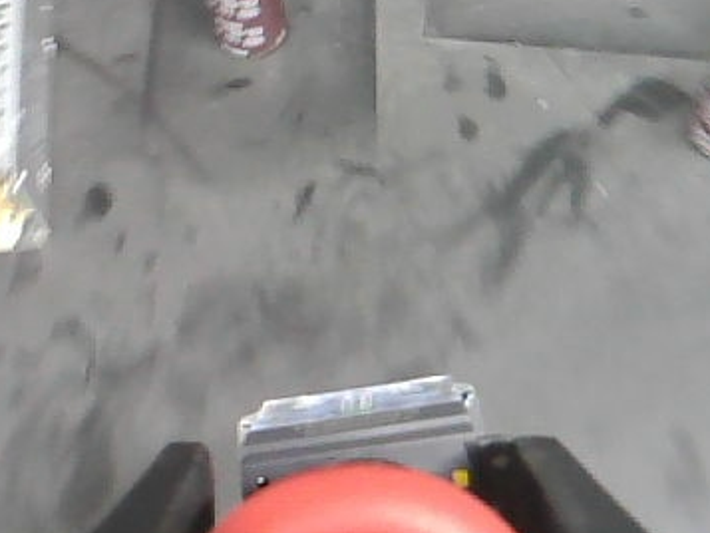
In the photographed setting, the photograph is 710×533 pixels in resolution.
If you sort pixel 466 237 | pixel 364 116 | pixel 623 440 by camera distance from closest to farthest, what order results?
1. pixel 623 440
2. pixel 466 237
3. pixel 364 116

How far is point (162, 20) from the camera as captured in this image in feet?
1.404

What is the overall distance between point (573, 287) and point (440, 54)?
0.391 ft

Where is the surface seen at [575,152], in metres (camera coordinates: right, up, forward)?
(0.086, 0.045, 0.383)

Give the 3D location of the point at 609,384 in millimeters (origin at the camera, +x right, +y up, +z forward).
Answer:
(87, -40, 336)

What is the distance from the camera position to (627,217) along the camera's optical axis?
1.205ft

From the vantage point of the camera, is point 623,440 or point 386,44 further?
point 386,44

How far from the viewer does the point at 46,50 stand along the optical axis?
0.409 metres

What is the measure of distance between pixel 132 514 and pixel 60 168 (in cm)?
31.5

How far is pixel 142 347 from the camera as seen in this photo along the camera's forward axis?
35.2 centimetres

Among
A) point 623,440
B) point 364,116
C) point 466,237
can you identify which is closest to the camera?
point 623,440

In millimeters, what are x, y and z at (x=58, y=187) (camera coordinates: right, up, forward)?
(-116, 31, 387)

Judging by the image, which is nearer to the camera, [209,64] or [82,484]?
[82,484]

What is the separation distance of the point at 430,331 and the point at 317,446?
0.223 metres

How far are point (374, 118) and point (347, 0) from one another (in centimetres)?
6.5

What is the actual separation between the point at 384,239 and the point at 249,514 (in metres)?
0.275

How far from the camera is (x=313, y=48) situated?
0.416 metres

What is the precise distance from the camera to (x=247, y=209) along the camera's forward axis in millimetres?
379

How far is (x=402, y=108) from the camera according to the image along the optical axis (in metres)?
0.398

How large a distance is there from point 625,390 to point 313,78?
7.03 inches

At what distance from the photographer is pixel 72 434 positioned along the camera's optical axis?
0.338m

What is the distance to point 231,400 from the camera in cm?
34.1
